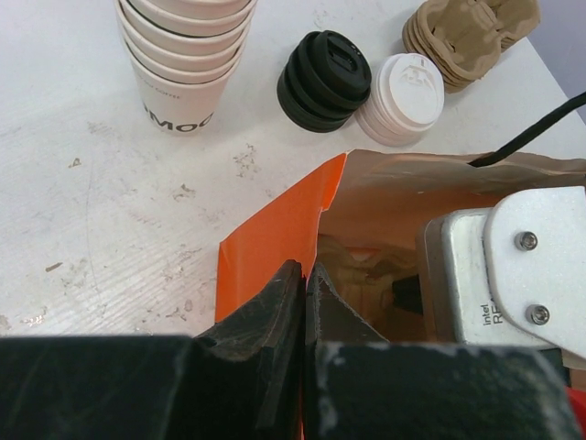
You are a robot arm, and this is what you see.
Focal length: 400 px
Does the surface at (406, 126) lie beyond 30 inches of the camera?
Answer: nope
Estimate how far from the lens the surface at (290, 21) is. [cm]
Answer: 47.0 centimetres
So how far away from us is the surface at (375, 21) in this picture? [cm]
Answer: 51.1 centimetres
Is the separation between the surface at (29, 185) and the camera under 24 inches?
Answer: yep
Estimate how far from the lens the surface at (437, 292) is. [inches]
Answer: 4.7 inches
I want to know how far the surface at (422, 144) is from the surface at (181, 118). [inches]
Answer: 11.4 inches
